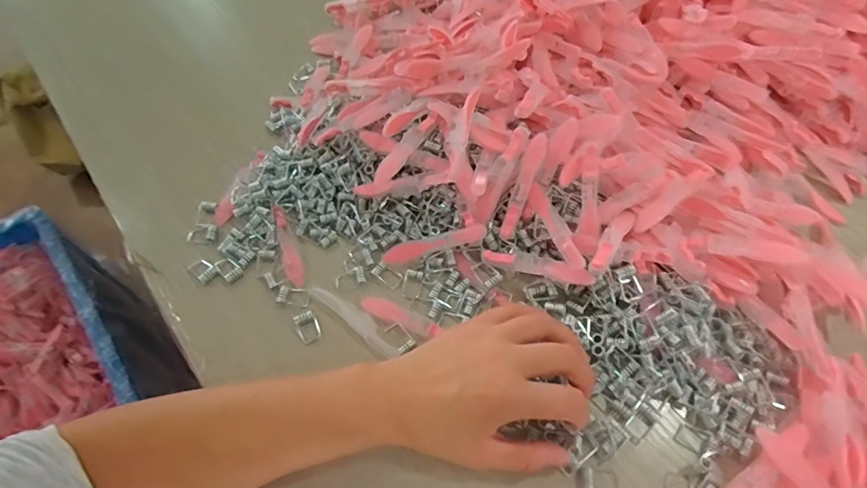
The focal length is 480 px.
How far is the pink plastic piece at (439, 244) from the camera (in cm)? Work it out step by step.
Edges: (382, 259), (486, 231)
Actual span ≈ 8.3 cm
Span in pixels = √((486 - 382)² + (259 - 231)²) = 108 px
Depth = focal length · actual span / span in pixels = 480 · 8.3 / 108 = 36.9 cm
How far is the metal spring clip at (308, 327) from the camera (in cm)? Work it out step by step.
Edges: (300, 313), (314, 342)
Actual span ≈ 2.4 cm
Span in pixels = √((314 - 300)² + (342 - 313)²) = 32 px
Depth = focal length · actual span / span in pixels = 480 · 2.4 / 32 = 36.0 cm
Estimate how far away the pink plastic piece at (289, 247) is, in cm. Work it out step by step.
Edges: (281, 209), (297, 287)
Actual span ≈ 6.5 cm
Span in pixels = √((297 - 281)² + (287 - 209)²) = 80 px
Depth = focal length · actual span / span in pixels = 480 · 6.5 / 80 = 39.0 cm
